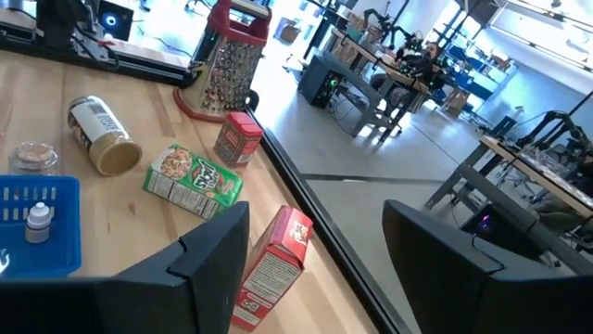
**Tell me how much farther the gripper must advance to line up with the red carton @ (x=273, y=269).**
13.7 centimeters

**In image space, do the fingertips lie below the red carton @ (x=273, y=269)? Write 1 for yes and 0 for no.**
0

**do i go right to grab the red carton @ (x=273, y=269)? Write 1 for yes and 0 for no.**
0

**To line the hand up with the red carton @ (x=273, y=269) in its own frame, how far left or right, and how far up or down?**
3.1 centimeters to the left and 13.8 centimeters down

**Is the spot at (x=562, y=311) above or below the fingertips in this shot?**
below

